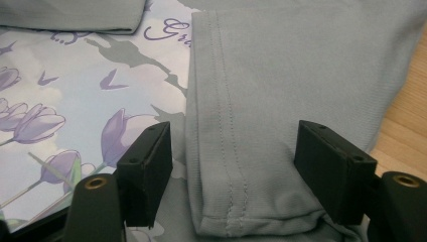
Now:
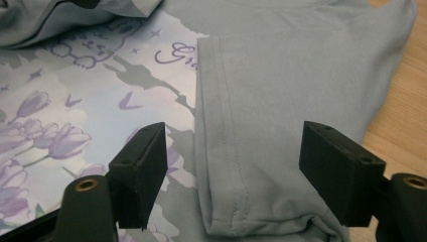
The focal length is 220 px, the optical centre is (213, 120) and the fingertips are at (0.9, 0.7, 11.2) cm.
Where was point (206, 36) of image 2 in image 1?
[201, 11]
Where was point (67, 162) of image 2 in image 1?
[35, 147]
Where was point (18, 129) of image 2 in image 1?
out of view
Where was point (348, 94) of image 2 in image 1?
[364, 74]
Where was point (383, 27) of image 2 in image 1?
[402, 1]
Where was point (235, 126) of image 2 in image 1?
[232, 109]
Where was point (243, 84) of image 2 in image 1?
[242, 62]
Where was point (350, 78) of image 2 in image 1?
[365, 57]
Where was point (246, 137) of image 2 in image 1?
[244, 121]
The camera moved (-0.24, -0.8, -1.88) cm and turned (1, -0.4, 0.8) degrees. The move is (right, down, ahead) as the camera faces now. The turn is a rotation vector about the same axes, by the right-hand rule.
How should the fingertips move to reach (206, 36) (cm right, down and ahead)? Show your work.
Same point in image 1: (201, 11)
Lens distortion: small
Corrected for the turn = (201, 11) rotated by (-1, 0.4, -0.8) degrees = (201, 16)
Shift in y = 16 − 36 = -20 px
Pixels from centre = 16 − 120 = -104 px
Depth = (focal length × move down − pixels from centre × move ahead) / shift = (220 × (-0.8) − (-104) × (-1.88)) / (-20) = (-176 − 195.52) / (-20) = -371.52 / (-20) = 18.6 cm
Right of the camera = (x − centre x) × depth / focal length = (206 − 213) × 18.6 / 220 = -0.6 cm
Down from the camera = (y − centre y) × depth / focal length = (36 − 120) × 18.6 / 220 = -7.1 cm
From the fingertips = (right, down, depth) − fingertips = (-0.6, -7.1, 18.6) − (0.9, 0.7, 11.2) = (-1.5, -7.8, 7.4) cm
Between the fingers? no
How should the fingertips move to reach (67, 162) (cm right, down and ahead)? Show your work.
Same point in image 1: (35, 147)
Lens distortion: small
Corrected for the turn = (35, 147) rotated by (-1, 0.4, -0.8) degrees = (38, 153)
Shift in x = 38 − 67 = -29 px
Pixels from centre = 38 − 213 = -175 px
Depth = (focal length × move right − pixels from centre × move ahead) / shift = (220 × (-0.24) − (-175) × (-1.88)) / (-29) = (-52.8 − 329) / (-29) = -381.8 / (-29) = 13.2 cm
Right of the camera = (x − centre x) × depth / focal length = (67 − 213) × 13.2 / 220 = -8.8 cm
Down from the camera = (y − centre y) × depth / focal length = (162 − 120) × 13.2 / 220 = 2.5 cm
From the fingertips = (right, down, depth) − fingertips = (-8.8, 2.5, 13.2) − (0.9, 0.7, 11.2) = (-9.7, 1.8, 2.0) cm
Between the fingers? no
